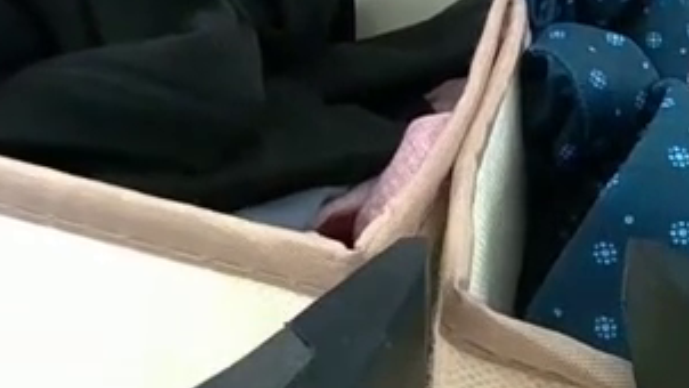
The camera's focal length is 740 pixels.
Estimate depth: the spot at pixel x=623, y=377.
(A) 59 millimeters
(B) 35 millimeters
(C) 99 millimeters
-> C
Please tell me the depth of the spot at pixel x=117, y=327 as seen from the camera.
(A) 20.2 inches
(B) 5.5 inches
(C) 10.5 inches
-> B
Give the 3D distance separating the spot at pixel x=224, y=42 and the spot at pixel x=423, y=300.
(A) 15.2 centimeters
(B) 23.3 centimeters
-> A
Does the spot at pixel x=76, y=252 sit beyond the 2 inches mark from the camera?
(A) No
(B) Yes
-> B
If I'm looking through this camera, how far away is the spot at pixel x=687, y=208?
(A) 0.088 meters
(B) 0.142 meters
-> B
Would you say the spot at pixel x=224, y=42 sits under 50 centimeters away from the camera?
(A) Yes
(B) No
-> A
